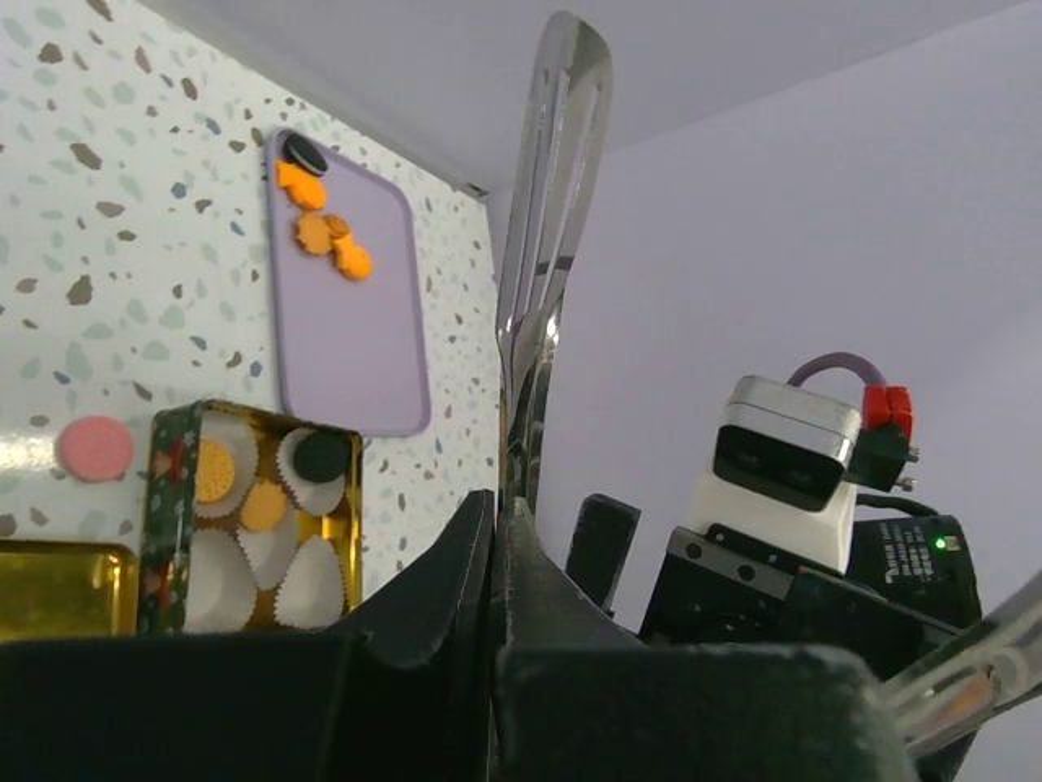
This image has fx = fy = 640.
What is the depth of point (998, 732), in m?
0.721
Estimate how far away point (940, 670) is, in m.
0.189
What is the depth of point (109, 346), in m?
0.444
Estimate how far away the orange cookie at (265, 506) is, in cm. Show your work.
Real size ~ 4.2 cm
Edge pixels: (254, 532), (275, 484)
Apparent size = sqrt((275 - 254)**2 + (532 - 484)**2) = 52 px
Depth = focal length * real size / apparent size = 640 * 4.2 / 52 = 51.7 cm
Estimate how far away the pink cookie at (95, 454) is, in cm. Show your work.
Real size ~ 4.4 cm
Edge pixels: (95, 416), (95, 481)
Apparent size = 481 - 416 = 65 px
Depth = focal length * real size / apparent size = 640 * 4.4 / 65 = 43.3 cm
